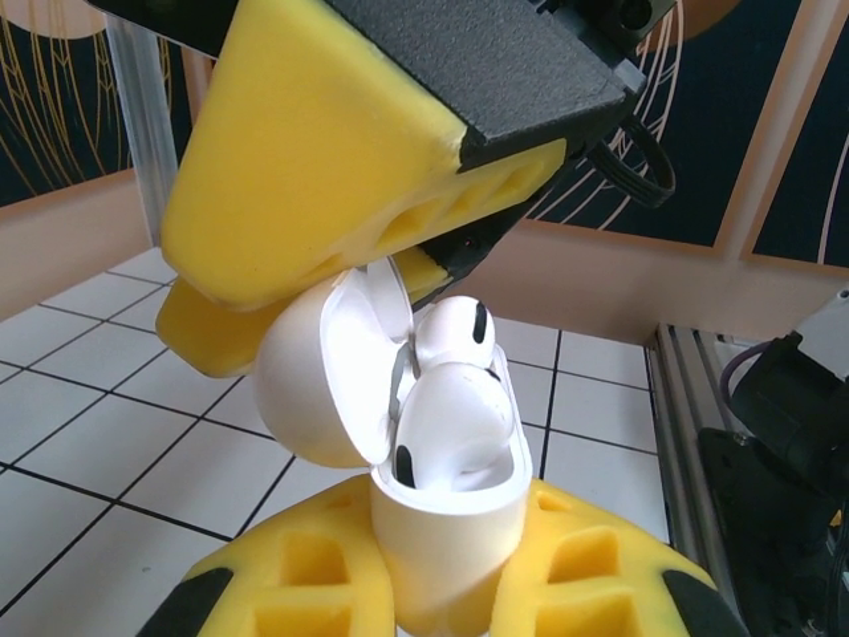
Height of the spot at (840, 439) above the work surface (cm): 12.6
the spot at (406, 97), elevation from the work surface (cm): 31.5
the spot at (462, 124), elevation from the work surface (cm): 31.2
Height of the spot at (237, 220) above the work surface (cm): 30.0
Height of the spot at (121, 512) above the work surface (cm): 0.0
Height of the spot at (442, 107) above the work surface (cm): 31.4
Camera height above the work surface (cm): 32.3
